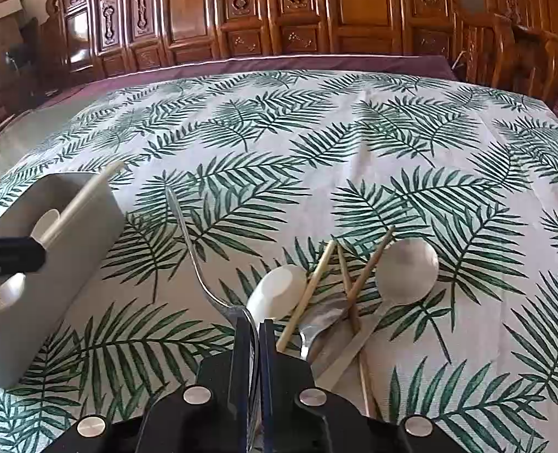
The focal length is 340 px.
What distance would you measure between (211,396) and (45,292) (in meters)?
0.205

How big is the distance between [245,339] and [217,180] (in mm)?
249

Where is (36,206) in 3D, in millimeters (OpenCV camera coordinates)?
(-259, -25, 296)

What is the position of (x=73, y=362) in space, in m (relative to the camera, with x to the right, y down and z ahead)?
(-0.144, 0.095, 0.192)

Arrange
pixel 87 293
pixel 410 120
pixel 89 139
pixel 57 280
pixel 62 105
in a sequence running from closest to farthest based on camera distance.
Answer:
pixel 57 280 < pixel 87 293 < pixel 410 120 < pixel 89 139 < pixel 62 105

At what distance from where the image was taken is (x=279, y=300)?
0.662 ft

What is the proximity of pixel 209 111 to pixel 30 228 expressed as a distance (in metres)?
0.306

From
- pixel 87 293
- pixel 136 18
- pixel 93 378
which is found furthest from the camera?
pixel 136 18

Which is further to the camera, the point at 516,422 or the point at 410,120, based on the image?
the point at 410,120

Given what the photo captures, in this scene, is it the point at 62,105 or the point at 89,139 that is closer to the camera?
the point at 89,139

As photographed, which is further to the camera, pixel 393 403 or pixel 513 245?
pixel 513 245

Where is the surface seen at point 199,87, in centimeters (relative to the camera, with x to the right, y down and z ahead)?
(-14.6, -26.5, 59.0)

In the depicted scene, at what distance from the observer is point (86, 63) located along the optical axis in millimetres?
1410

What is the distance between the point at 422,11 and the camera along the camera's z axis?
91.5cm

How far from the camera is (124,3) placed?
120.4cm

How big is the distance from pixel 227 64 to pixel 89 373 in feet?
3.751

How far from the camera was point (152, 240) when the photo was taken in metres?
0.280

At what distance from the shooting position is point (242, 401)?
0.257ft

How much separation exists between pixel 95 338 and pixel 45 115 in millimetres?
819

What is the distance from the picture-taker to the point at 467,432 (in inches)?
5.39

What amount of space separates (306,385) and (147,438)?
46 millimetres

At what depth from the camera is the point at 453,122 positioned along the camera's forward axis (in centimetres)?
39.0

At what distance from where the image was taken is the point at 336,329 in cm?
19.7
